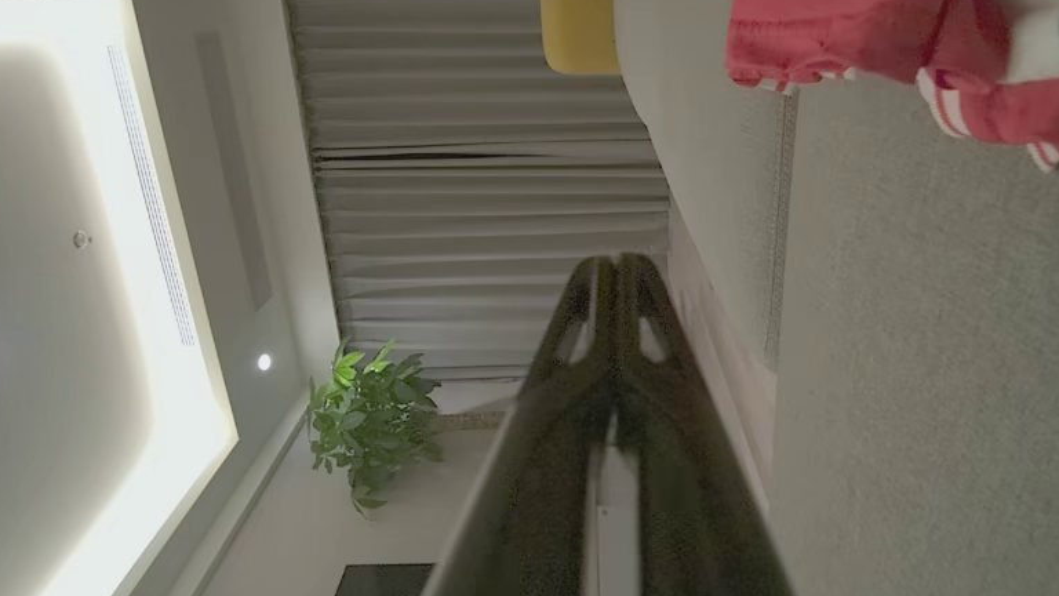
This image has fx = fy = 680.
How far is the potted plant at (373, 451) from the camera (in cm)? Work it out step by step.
Actual span ≈ 72.3 cm
Endpoints: (370, 361), (376, 506)
Apparent span = √((376 − 370)² + (506 − 361)²) = 145 px
Distance from the camera = focal length × actual span ÷ apparent span = 680 × 72.3 ÷ 145 = 339.1 cm
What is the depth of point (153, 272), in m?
2.731
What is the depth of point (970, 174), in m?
0.203
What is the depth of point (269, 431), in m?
3.706
